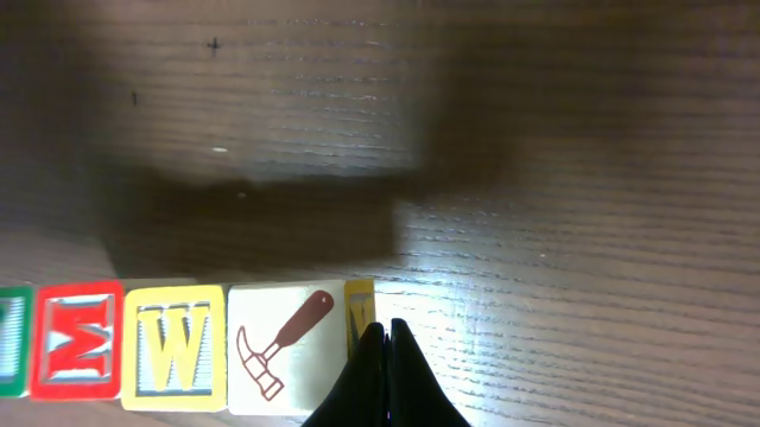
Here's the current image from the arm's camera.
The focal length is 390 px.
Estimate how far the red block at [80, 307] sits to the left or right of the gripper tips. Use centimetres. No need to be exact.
7 centimetres to the left.

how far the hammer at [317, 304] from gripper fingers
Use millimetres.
Roughly 21 millimetres.

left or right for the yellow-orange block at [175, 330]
Left.

